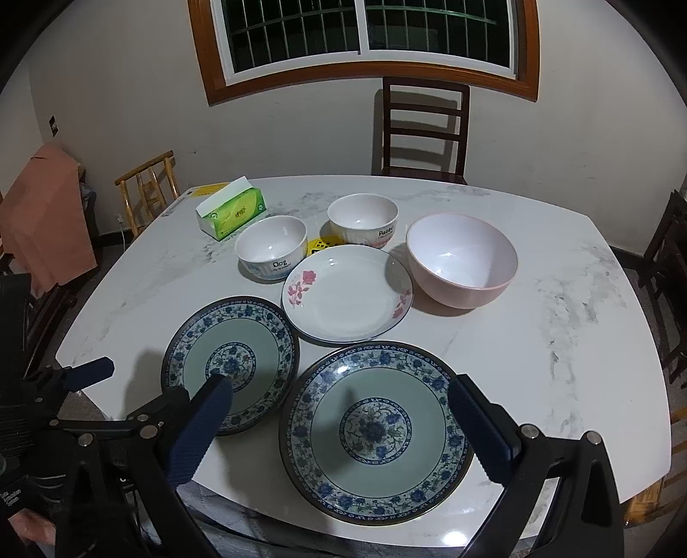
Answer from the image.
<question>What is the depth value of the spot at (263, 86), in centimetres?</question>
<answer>Somewhere near 86.6 centimetres.</answer>
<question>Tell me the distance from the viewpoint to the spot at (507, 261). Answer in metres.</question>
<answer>Roughly 0.293 metres from the viewpoint.</answer>
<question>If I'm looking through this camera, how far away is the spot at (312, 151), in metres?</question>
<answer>Approximately 1.100 metres.</answer>
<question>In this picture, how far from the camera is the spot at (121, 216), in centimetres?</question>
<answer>The depth is 157.3 centimetres.</answer>
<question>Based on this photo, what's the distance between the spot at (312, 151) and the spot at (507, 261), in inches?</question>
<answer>About 42.6 inches.</answer>
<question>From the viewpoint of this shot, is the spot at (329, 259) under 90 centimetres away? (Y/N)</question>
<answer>Y.</answer>
